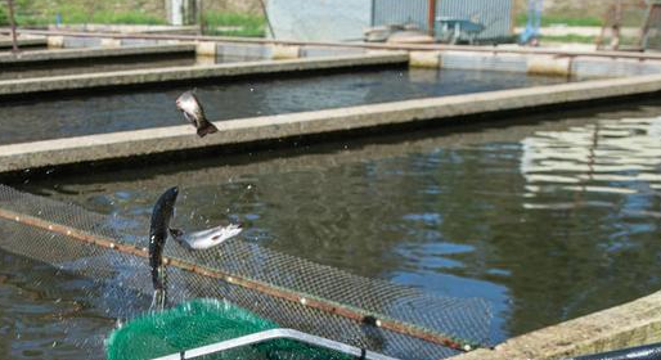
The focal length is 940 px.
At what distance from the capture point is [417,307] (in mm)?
5627

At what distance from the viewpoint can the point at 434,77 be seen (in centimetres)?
2298

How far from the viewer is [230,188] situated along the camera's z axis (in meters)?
10.2

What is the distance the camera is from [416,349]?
17.8ft

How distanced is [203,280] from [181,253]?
0.40 metres

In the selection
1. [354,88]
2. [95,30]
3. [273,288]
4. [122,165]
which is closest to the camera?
[273,288]

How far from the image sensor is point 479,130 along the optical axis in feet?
46.7

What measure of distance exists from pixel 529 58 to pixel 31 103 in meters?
12.6

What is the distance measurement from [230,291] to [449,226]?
9.54ft

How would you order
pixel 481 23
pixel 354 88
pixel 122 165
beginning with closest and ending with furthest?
1. pixel 122 165
2. pixel 354 88
3. pixel 481 23

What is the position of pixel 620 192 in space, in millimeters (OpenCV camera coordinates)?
(3145, 133, 10116)

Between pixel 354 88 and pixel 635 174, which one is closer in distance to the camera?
pixel 635 174

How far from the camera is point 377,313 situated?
5.68 metres

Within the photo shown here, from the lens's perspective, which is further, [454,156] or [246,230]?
[454,156]

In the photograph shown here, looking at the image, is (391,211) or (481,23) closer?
(391,211)

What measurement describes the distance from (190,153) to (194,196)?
1689 mm

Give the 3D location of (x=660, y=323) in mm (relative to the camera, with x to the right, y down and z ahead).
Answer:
(1791, 779, 5070)

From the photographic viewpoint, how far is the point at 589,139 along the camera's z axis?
1361cm

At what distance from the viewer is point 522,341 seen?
4818mm

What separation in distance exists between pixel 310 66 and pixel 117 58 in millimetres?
7726

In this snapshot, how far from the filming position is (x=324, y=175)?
10986 millimetres

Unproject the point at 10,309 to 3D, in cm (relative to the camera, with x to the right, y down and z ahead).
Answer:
(-219, 89, 646)

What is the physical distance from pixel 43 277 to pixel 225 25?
39.4 meters
